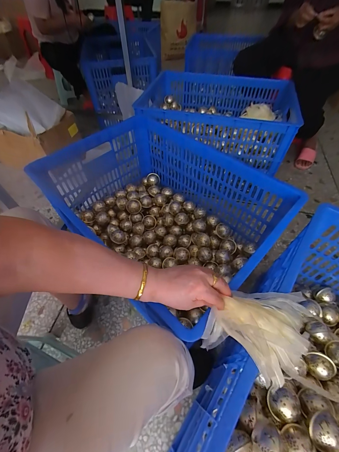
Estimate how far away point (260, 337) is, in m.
0.31
